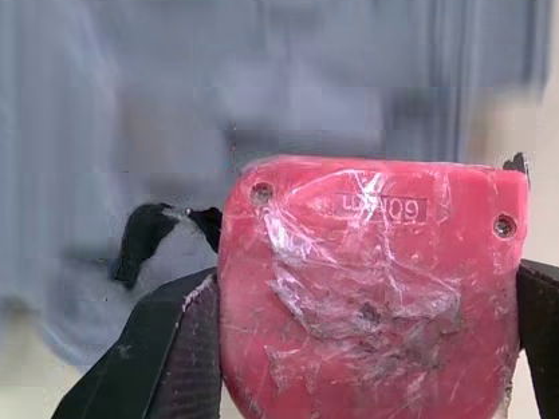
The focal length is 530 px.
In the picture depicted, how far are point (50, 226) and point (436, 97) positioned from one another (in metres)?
0.12

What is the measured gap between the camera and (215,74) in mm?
165

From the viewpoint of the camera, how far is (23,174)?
14.8 cm

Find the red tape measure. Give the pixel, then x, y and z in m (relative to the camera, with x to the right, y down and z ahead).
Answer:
(369,316), at (0.016, 0.019, 0.092)

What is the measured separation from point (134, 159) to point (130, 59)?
0.03 metres

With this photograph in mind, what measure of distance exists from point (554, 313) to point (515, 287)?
0.52 inches

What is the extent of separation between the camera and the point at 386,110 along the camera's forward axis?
16.8 centimetres

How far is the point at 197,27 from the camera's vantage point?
0.17 metres

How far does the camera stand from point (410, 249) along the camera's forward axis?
0.308 ft

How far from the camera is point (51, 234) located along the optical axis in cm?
15.0

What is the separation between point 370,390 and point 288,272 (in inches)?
1.01

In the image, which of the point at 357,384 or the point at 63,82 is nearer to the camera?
the point at 357,384

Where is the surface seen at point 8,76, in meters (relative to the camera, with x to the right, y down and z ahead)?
(-0.072, -0.035, 0.147)

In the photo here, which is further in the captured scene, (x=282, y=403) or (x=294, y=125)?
(x=294, y=125)

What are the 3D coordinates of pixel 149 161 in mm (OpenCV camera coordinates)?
(-38, -14, 161)

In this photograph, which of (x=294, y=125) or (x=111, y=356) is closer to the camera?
(x=111, y=356)

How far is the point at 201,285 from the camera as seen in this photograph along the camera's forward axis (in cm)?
9.0

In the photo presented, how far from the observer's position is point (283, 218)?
9.6 cm
